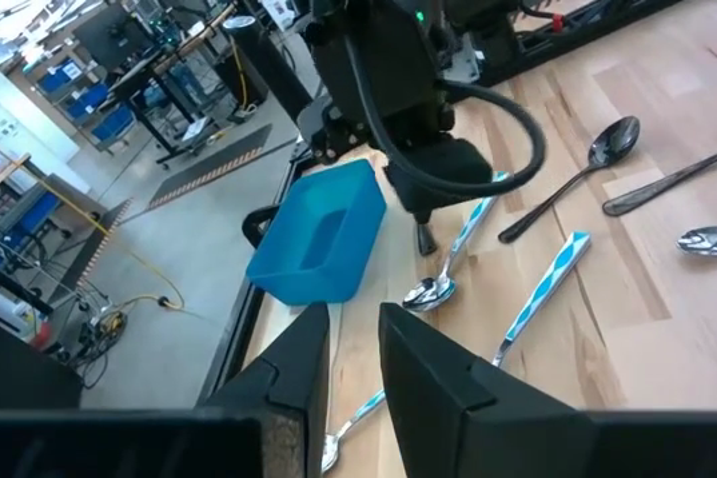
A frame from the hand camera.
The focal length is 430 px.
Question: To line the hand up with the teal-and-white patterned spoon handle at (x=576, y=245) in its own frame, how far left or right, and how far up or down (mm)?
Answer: Right 207 millimetres, down 68 millimetres

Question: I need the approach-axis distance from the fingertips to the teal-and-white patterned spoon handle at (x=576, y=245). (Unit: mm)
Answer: 242 millimetres

